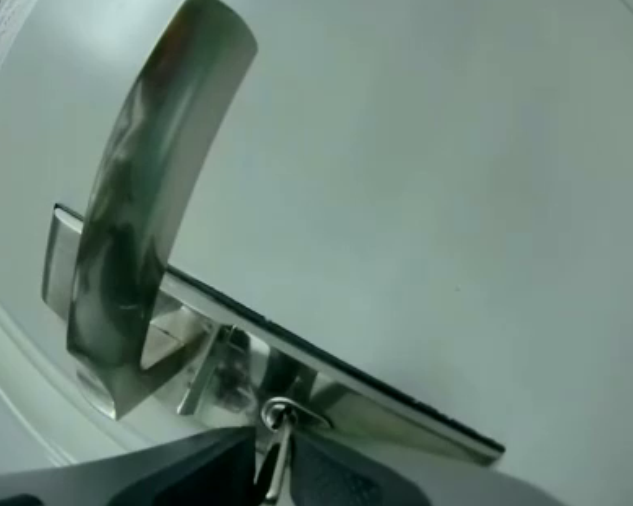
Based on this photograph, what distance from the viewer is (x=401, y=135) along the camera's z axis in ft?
0.349

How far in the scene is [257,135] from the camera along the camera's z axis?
0.355 feet

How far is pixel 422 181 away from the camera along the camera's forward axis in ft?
0.348

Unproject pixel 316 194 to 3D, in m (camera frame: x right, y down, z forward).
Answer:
(0.000, -0.025, 0.107)

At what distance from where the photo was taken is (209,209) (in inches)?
4.29

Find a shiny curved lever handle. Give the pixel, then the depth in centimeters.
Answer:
(152, 170), 4.7 centimeters

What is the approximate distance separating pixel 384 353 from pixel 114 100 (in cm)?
20.7

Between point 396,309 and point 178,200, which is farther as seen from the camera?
point 396,309

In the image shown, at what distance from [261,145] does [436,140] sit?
77 mm

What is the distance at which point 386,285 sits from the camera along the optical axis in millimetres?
107

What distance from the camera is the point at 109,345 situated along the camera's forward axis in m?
0.048

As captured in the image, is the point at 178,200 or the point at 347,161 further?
the point at 347,161

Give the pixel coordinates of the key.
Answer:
(266, 479)

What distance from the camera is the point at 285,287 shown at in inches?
4.24

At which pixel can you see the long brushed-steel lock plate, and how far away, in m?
[402,412], 0.099 m

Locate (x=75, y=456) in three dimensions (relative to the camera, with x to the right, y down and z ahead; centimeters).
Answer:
(-20.4, 16.6, 10.0)

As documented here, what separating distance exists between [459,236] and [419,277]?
2.6 centimetres

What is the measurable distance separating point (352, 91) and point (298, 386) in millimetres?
141

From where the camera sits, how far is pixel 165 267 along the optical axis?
0.073 m

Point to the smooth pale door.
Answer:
(485, 139)
